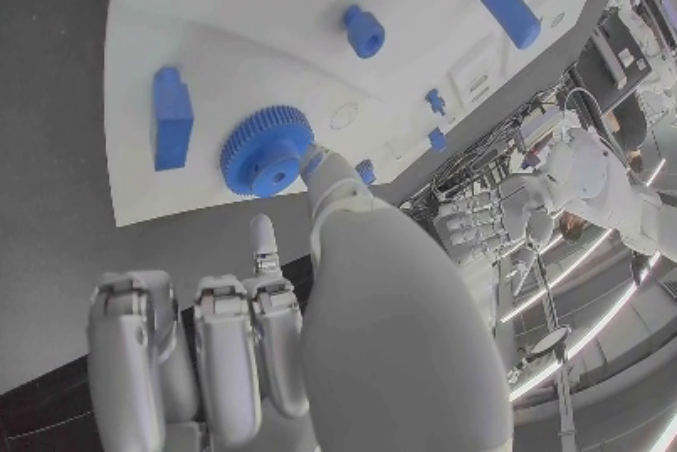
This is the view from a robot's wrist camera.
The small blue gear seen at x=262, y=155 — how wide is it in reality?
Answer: 5.5 cm.
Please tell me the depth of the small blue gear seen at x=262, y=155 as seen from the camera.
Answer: 11.7 cm.
